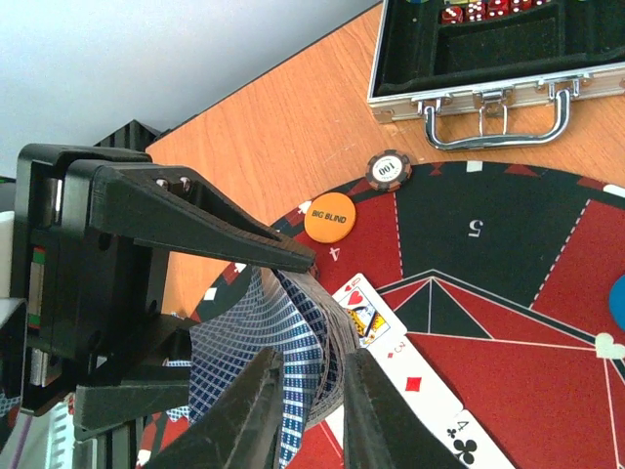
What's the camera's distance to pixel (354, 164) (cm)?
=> 36
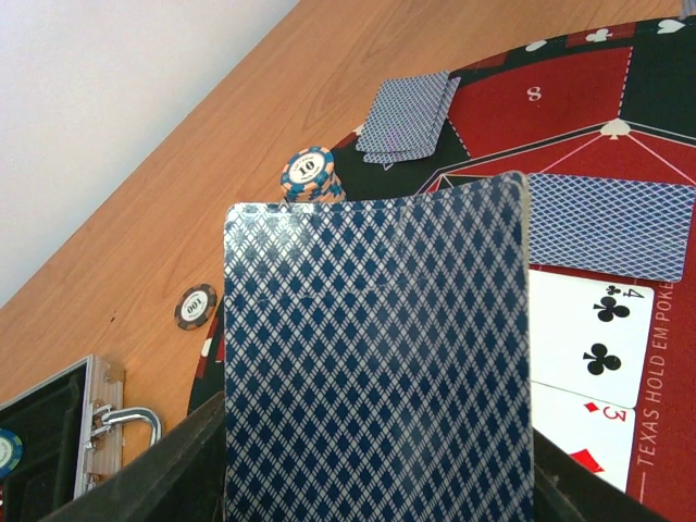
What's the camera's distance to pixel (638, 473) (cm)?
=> 17
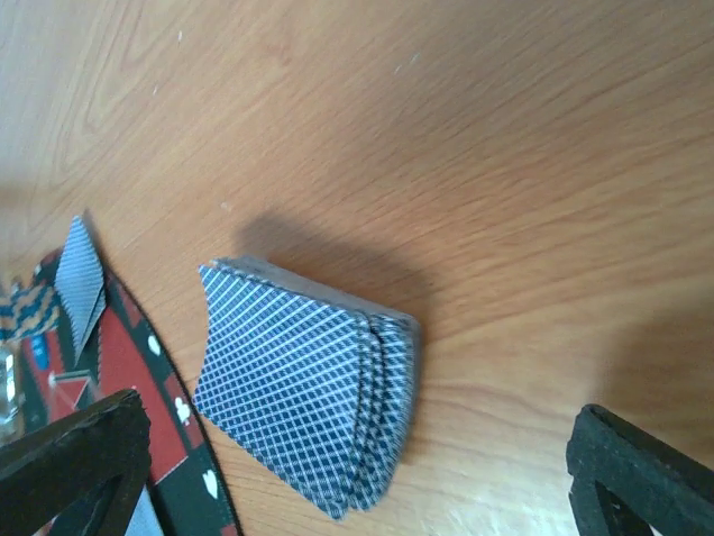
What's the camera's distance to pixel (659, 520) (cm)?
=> 7
